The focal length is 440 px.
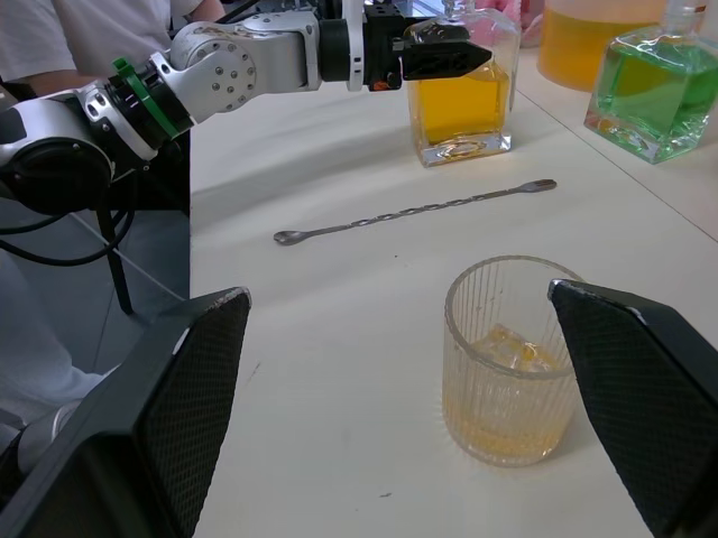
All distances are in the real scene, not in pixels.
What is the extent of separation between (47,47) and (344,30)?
740mm

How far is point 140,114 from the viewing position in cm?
32.1

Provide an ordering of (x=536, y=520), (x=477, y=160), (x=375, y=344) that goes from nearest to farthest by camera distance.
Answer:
(x=536, y=520)
(x=375, y=344)
(x=477, y=160)

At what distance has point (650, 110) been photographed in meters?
0.38

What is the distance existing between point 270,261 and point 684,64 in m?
0.37

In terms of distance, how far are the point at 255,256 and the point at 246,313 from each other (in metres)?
0.28

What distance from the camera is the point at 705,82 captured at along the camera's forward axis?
0.35 m

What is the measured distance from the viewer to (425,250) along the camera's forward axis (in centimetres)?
35.2

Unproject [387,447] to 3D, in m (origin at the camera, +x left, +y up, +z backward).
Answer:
(-0.017, -0.101, -0.247)

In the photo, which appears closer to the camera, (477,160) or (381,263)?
(381,263)

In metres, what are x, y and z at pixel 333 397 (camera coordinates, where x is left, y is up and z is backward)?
(0.015, -0.080, -0.272)

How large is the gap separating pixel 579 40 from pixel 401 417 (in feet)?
1.46

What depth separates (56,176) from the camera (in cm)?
29.7

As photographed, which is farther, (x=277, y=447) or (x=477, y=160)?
(x=477, y=160)

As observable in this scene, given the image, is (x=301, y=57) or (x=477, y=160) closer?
(x=301, y=57)

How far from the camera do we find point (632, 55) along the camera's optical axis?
378 mm

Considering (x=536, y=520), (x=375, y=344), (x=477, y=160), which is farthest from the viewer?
(x=477, y=160)

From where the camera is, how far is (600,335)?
0.275ft

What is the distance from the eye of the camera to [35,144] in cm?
28.5

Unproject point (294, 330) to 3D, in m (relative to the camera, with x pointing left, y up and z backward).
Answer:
(0.044, -0.044, -0.311)

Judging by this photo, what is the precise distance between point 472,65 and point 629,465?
359 mm

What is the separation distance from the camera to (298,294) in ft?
1.09

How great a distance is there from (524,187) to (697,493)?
0.36 m
